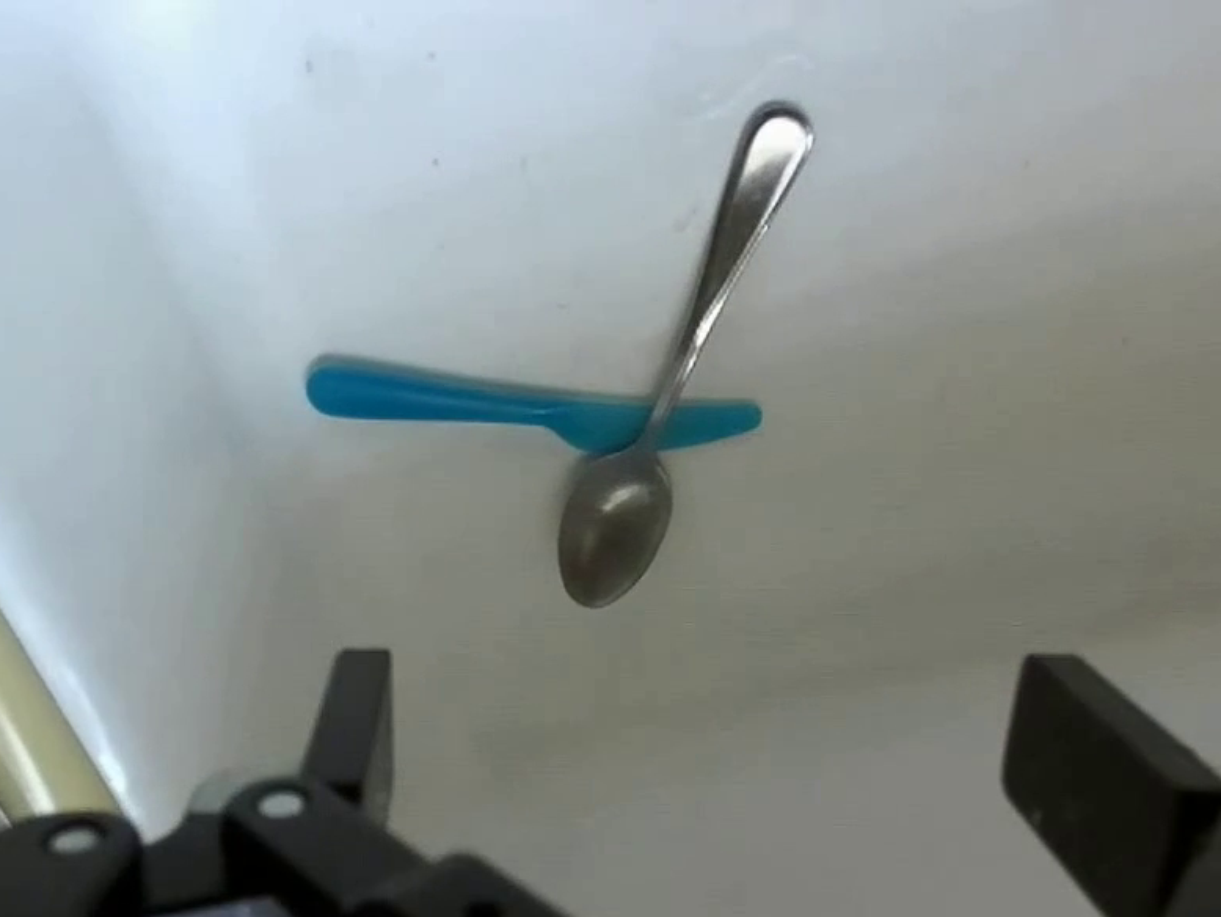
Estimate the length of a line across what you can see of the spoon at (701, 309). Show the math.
Physical size ~ 20.2 cm
Opposite edges: (579, 604), (787, 105)
Size in pixels = sqrt((787 - 579)**2 + (604 - 105)**2) = 541 px
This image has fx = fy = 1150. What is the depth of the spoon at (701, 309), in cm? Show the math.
Distance = focal length * physical size / size in pixels = 1150 * 20.2 / 541 = 42.9 cm
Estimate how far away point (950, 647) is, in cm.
49.1
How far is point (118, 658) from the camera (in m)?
0.353
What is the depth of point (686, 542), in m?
0.475
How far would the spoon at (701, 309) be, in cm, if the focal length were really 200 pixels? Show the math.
Distance = focal length * physical size / size in pixels = 200 * 20.2 / 541 = 7.5 cm
